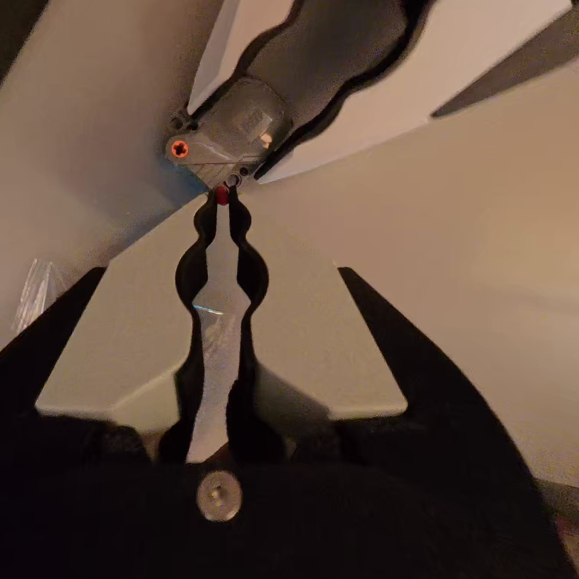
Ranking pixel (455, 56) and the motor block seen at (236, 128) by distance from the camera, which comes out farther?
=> the motor block seen at (236, 128)
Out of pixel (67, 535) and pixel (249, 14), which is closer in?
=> pixel (67, 535)
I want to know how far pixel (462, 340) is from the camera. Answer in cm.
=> 23 centimetres
